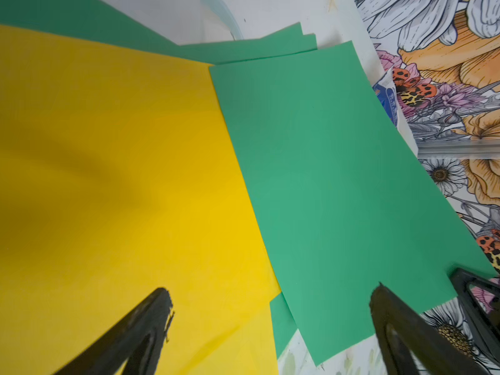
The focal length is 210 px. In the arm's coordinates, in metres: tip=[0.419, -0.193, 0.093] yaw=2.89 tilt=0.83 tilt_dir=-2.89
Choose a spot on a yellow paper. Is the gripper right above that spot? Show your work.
Yellow paper: pixel (116, 208)
Spot straight below the gripper: (193, 245)
Error right in the image ≈ -0.044 m
Error up in the image ≈ 0.033 m
Image right, in the arm's axes = (cos(yaw), sin(yaw)) = (cos(2.89), sin(2.89)) = (-0.969, 0.249)
Image up, in the arm's axes = (-sin(yaw), cos(yaw)) = (-0.249, -0.969)
Move = error right × image right + error up × image up = -0.044 × (-0.969, 0.249) + 0.033 × (-0.249, -0.969) = (0.034, -0.043) m
Goal = tip + move = (0.419, -0.193) + (0.034, -0.043) = (0.453, -0.236) m
Length of the move = √(0.034² + (-0.043)²) = 0.055 m
Lined up (within 0.02 m)? 0.055 ≥ 0.02, so no
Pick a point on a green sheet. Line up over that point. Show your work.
Green sheet: pixel (358, 222)
Spot straight below the gripper: (193, 245)
Error right in the image ≈ 0.156 m
Error up in the image ≈ -0.004 m
Image right, in the arm's axes = (cos(yaw), sin(yaw)) = (cos(2.89), sin(2.89)) = (-0.969, 0.249)
Image up, in the arm's axes = (-sin(yaw), cos(yaw)) = (-0.249, -0.969)
Move = error right × image right + error up × image up = 0.156 × (-0.969, 0.249) + (-0.004) × (-0.249, -0.969) = (-0.150, 0.043) m
Goal = tip + move = (0.419, -0.193) + (-0.150, 0.043) = (0.269, -0.150) m
Length of the move = √((-0.150)² + 0.043²) = 0.156 m
Lined up before moving (within 0.02 m)? 0.156 ≥ 0.02, so no
